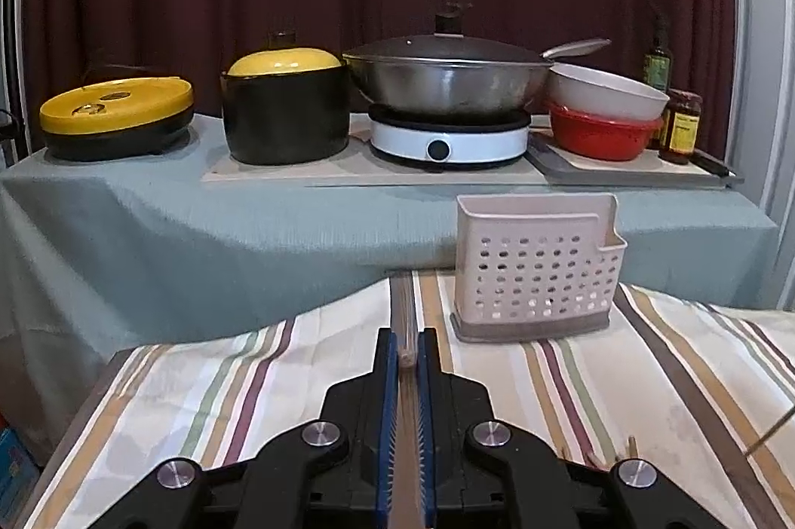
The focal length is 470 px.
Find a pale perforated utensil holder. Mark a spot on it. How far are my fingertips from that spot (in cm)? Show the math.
Where the fingertips would meet: pixel (405, 349), depth ~ 13.1 cm
Pale perforated utensil holder: pixel (539, 261), depth ~ 45.8 cm
Ahead = object depth - fingertip depth = 45.8 - 13.1 = 32.7 cm
Right of the fingertips ~ 13.5 cm
Down from the fingertips ~ -0.2 cm
Total distance = sqrt(ahead**2 + right**2 + down**2) = sqrt(32.7**2 + 13.5**2 + (-0.2)**2) = 35.4 cm
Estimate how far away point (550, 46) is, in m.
1.034
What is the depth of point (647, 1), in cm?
94.2
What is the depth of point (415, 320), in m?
0.528
